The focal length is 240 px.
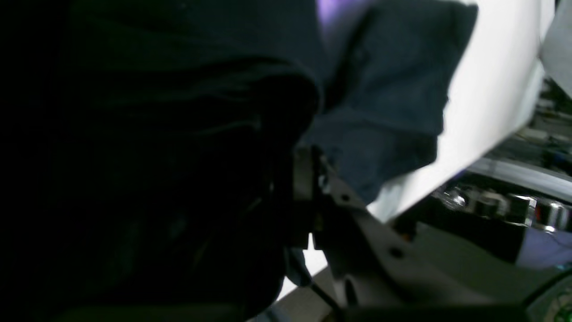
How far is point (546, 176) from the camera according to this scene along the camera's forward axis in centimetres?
68.5

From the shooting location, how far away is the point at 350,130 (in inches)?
7.24

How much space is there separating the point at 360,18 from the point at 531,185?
870 mm

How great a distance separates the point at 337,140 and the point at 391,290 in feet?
0.441

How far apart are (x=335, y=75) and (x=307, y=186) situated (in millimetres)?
94

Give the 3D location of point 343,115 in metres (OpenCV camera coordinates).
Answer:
(0.036, -0.033, 0.167)

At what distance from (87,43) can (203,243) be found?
0.079 m

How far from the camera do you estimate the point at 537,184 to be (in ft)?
2.269

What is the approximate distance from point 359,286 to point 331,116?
113mm

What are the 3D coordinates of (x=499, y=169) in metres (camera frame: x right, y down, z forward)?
(0.650, 0.018, 0.748)

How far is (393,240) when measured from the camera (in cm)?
6.7

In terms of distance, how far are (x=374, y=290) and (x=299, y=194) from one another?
0.041m

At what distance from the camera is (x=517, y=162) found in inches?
29.29

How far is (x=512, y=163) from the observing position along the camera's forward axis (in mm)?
731

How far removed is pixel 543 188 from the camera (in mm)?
683

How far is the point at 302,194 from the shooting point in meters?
0.093

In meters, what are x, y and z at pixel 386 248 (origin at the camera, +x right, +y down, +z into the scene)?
(0.025, 0.022, 0.063)

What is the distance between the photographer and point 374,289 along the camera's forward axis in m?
0.062
